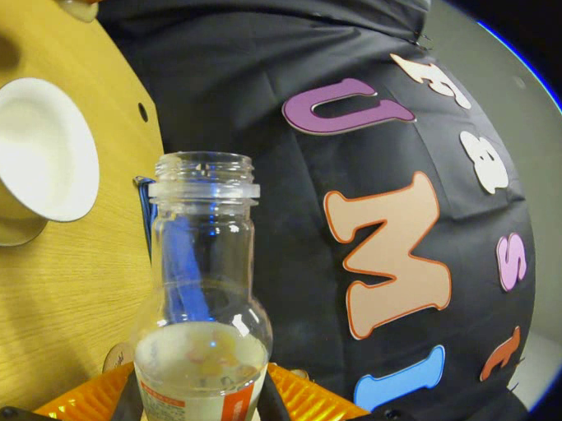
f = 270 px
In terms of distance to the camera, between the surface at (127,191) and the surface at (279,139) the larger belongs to the surface at (279,139).
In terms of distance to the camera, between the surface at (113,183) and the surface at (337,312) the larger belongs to the surface at (337,312).
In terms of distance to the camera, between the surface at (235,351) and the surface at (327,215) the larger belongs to the surface at (327,215).
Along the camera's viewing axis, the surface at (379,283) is 57.3 centimeters out.
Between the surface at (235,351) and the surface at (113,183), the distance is 31.4 centimeters.
